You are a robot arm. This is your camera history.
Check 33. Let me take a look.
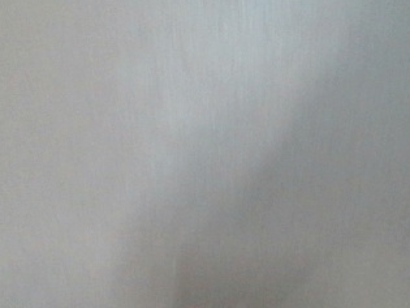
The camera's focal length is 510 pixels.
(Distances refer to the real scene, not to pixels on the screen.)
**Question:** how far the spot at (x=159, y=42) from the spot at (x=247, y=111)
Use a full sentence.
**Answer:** The 3D distance between the spot at (x=159, y=42) and the spot at (x=247, y=111) comes to 4.4 cm.

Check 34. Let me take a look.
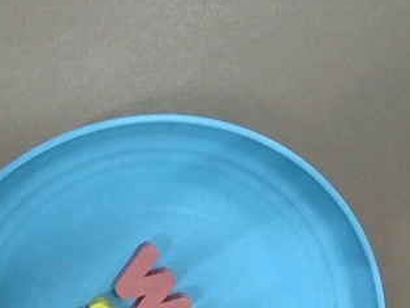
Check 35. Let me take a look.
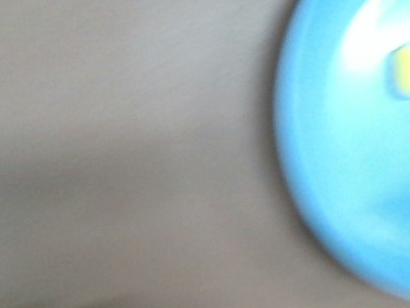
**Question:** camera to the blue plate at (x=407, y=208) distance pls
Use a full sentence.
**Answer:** From the viewpoint of this photo, the blue plate at (x=407, y=208) is 25.3 cm away.

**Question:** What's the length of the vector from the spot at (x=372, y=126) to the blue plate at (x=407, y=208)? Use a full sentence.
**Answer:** The distance separating the spot at (x=372, y=126) and the blue plate at (x=407, y=208) is roughly 4.5 cm.

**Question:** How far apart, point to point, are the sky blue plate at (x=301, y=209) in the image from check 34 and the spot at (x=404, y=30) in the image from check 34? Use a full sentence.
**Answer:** A string stretched from the sky blue plate at (x=301, y=209) in the image from check 34 to the spot at (x=404, y=30) in the image from check 34 would measure 9.8 cm.

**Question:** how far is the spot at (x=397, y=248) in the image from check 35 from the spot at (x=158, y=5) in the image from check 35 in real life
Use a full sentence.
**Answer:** The 3D distance between the spot at (x=158, y=5) in the image from check 35 and the spot at (x=397, y=248) in the image from check 35 comes to 16.5 cm.

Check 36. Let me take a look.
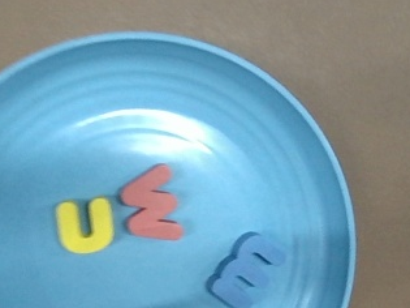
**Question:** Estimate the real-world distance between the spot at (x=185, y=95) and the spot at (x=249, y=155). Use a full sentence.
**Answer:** The real-world distance between the spot at (x=185, y=95) and the spot at (x=249, y=155) is approximately 4.1 cm.

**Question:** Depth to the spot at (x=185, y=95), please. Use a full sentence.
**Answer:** The distance from the camera to the spot at (x=185, y=95) is 23.1 cm.

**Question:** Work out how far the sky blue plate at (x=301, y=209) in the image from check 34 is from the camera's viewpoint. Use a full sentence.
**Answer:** Relative to the camera, the sky blue plate at (x=301, y=209) in the image from check 34 sits at a depth of 21.9 cm.

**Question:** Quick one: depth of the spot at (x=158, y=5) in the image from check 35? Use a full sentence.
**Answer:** The spot at (x=158, y=5) in the image from check 35 has a depth from the camera of 23.8 cm.

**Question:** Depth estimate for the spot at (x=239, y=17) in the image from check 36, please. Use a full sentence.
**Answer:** The depth of the spot at (x=239, y=17) in the image from check 36 is 24.4 cm.

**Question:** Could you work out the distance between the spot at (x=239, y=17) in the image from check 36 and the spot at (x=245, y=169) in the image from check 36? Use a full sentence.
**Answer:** From the spot at (x=239, y=17) in the image from check 36 to the spot at (x=245, y=169) in the image from check 36 it is 7.2 cm.

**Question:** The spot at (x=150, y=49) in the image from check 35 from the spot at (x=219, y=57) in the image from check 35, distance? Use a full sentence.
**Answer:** The spot at (x=150, y=49) in the image from check 35 and the spot at (x=219, y=57) in the image from check 35 are 3.3 cm apart.

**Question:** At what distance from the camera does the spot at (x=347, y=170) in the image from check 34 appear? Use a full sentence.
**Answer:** The spot at (x=347, y=170) in the image from check 34 sits 23.7 cm from the camera.

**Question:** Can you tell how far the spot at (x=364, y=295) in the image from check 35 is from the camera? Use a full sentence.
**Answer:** The depth at the spot at (x=364, y=295) in the image from check 35 is 26.3 cm.

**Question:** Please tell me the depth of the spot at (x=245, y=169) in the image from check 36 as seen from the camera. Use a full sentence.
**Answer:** The depth of the spot at (x=245, y=169) in the image from check 36 is 24.1 cm.

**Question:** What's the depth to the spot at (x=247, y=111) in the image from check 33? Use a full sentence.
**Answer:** The distance from the camera to the spot at (x=247, y=111) in the image from check 33 is 20.0 cm.

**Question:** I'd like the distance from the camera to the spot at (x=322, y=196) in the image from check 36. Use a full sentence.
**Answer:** Measured from the camera, the spot at (x=322, y=196) in the image from check 36 is 23.8 cm away.

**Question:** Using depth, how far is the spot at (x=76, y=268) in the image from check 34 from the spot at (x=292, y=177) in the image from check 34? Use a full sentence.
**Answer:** distance from the spot at (x=76, y=268) in the image from check 34 to the spot at (x=292, y=177) in the image from check 34 is roughly 9.9 cm

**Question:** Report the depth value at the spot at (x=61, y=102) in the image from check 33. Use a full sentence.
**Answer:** The spot at (x=61, y=102) in the image from check 33 lies at roughly 19.8 cm from the camera.

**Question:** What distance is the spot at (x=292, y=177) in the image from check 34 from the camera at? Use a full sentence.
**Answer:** From the lens, the spot at (x=292, y=177) in the image from check 34 is about 21.1 cm away.

